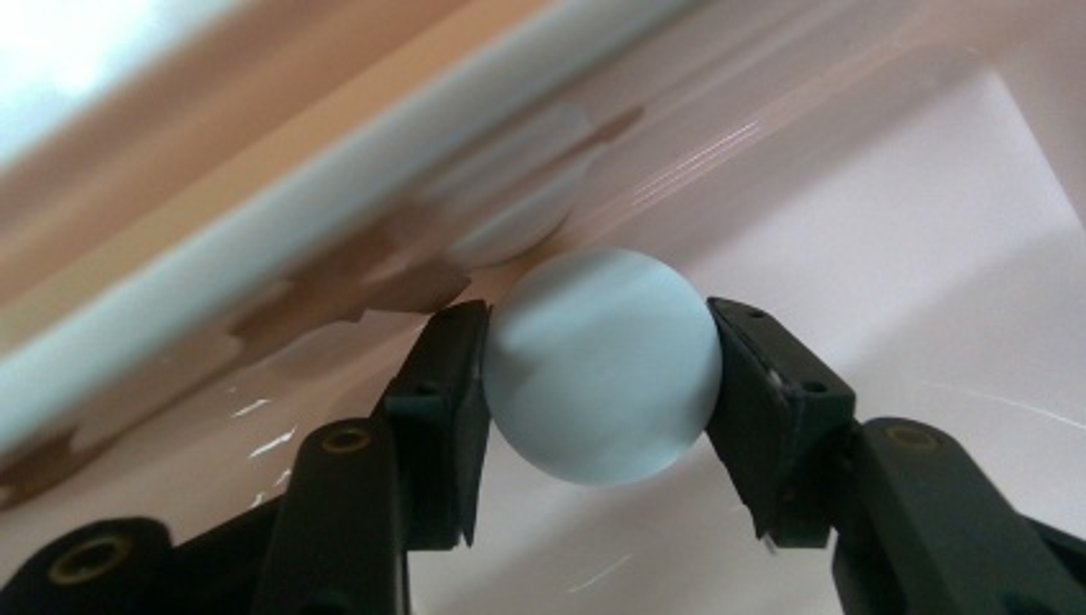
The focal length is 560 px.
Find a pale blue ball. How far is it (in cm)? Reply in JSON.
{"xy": [603, 367], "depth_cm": 8.8}
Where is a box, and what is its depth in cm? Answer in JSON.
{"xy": [897, 219], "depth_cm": 14.0}
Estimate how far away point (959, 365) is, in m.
0.143
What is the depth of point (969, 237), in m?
0.140
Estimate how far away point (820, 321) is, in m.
0.143
